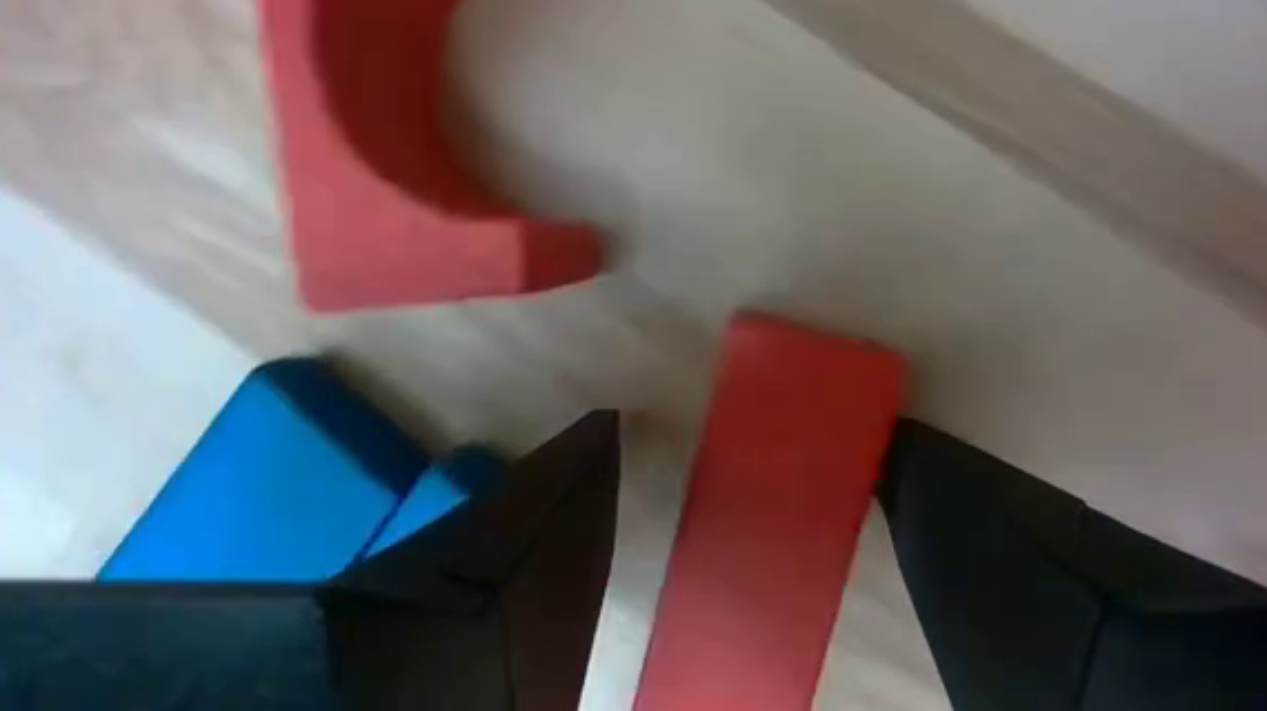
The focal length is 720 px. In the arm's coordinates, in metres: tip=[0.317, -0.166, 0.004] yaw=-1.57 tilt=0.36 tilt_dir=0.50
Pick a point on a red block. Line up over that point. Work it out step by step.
Red block: pixel (807, 398)
Where the gripper would land: (755, 443)
Offset right in the image ≈ 0.009 m
Offset up in the image ≈ 0.008 m
Image right, in the arm's axes = (cos(yaw), sin(yaw)) = (cos(-1.57), sin(-1.57)) = (0.001, -1.000)
Image up, in the arm's axes = (-sin(yaw), cos(yaw)) = (1.000, 0.001)
Move = offset right × image right + offset up × image up = 0.009 × (0.001, -1.000) + 0.008 × (1.000, 0.001) = (0.008, -0.009) m
Target = tip + move = (0.317, -0.166) + (0.008, -0.009) = (0.325, -0.175) m
Length of the move = √(0.008² + (-0.009)²) = 0.012 m
Lined up before moving (within 0.02 m)? 0.012 < 0.02, so yes
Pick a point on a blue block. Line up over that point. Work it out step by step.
Blue block: pixel (270, 512)
Where the gripper would land: (755, 443)
Offset right in the image ≈ -0.067 m
Offset up in the image ≈ -0.008 m
Image right, in the arm's axes = (cos(yaw), sin(yaw)) = (cos(-1.57), sin(-1.57)) = (0.001, -1.000)
Image up, in the arm's axes = (-sin(yaw), cos(yaw)) = (1.000, 0.001)
Move = offset right × image right + offset up × image up = -0.067 × (0.001, -1.000) + (-0.008) × (1.000, 0.001) = (-0.008, 0.067) m
Target = tip + move = (0.317, -0.166) + (-0.008, 0.067) = (0.309, -0.099) m
Length of the move = √((-0.008)² + 0.067²) = 0.067 m
Lined up before moving (within 0.02 m)? 0.067 ≥ 0.02, so no
